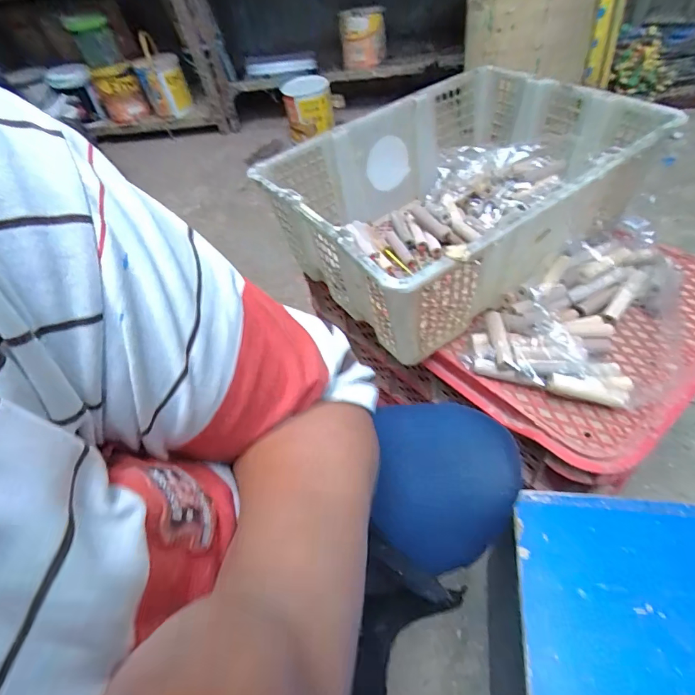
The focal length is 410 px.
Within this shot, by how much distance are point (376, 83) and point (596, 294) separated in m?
1.524

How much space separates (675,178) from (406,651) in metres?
1.487

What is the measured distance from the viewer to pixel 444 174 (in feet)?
2.329

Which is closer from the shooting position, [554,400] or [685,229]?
[554,400]

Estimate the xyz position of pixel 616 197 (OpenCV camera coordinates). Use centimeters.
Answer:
(36.5, -20.2, 55.3)

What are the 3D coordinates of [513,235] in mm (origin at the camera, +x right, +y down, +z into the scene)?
(183, -122, 452)

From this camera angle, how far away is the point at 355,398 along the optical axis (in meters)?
0.237

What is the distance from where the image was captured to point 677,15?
1844 millimetres

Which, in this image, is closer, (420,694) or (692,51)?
(420,694)

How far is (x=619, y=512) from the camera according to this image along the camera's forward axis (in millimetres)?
388

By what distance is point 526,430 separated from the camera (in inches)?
18.18

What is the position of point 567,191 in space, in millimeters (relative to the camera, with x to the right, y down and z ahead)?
(244, -171, 455)

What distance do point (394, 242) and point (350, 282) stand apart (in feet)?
0.573

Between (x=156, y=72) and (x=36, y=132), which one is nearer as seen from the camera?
(x=36, y=132)

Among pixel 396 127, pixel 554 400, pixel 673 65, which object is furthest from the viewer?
pixel 673 65

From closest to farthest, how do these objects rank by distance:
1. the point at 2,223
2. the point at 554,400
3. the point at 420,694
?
the point at 2,223 < the point at 554,400 < the point at 420,694

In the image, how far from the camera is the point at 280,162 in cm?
62.0

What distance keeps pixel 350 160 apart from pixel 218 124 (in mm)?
1297

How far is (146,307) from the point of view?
152 millimetres

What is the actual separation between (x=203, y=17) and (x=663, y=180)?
161.4 centimetres

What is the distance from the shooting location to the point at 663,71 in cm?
153.0

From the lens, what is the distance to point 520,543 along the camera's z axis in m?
0.385

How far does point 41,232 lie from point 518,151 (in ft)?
2.119
